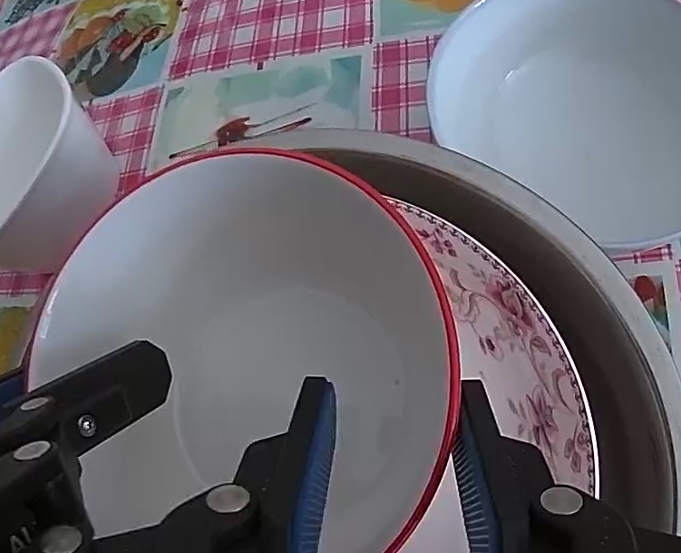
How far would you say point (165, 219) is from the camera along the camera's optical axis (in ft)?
0.497

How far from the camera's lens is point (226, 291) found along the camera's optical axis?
6.65 inches

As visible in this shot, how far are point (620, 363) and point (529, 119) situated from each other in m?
0.102

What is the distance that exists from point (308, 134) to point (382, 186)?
3.1 centimetres

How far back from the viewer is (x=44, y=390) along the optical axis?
11.1 cm

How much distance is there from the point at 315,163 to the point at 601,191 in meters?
0.108

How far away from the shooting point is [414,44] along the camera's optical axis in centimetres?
25.4

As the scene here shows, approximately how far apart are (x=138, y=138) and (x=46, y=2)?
0.772 ft

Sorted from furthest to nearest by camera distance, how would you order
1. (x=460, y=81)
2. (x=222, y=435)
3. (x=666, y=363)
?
1. (x=460, y=81)
2. (x=222, y=435)
3. (x=666, y=363)

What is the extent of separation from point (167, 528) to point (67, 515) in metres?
0.027

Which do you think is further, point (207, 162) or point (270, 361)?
point (270, 361)

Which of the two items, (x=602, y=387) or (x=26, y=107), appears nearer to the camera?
(x=602, y=387)

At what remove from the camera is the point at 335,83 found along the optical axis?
261 mm

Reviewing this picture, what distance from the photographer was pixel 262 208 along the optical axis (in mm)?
148

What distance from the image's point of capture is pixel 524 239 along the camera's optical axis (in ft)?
0.494

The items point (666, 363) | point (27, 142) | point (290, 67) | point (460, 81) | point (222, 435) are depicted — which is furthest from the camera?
point (27, 142)

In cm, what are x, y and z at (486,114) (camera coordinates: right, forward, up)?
(5.3, 19.4, 5.9)

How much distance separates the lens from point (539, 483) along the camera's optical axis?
0.277 ft

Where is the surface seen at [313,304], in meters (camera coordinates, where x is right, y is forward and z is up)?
(-0.008, 0.163, -0.008)

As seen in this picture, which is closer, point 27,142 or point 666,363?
point 666,363

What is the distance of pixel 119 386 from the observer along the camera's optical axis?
0.409 feet

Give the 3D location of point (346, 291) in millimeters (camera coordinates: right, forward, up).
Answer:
(2, 154, -4)

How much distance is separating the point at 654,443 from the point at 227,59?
0.899 feet
